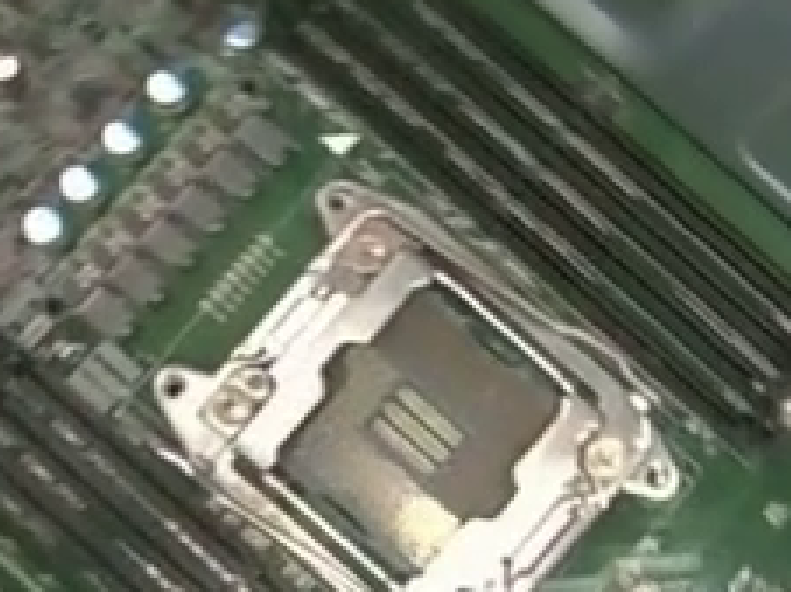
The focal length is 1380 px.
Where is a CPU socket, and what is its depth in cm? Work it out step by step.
Pixel: (411, 422)
Opposite edges: (277, 303), (565, 549)
Size in the image = √((565 - 277)² + (549 - 303)²) = 379 px
Physical size ≈ 8.3 cm
Distance = focal length × physical size / size in the image = 1380 × 8.3 / 379 = 30.2 cm
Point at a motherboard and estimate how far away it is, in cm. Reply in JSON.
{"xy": [222, 422], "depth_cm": 30.3}
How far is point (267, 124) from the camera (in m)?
0.31
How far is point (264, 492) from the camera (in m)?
0.30
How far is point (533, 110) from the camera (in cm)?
30.9
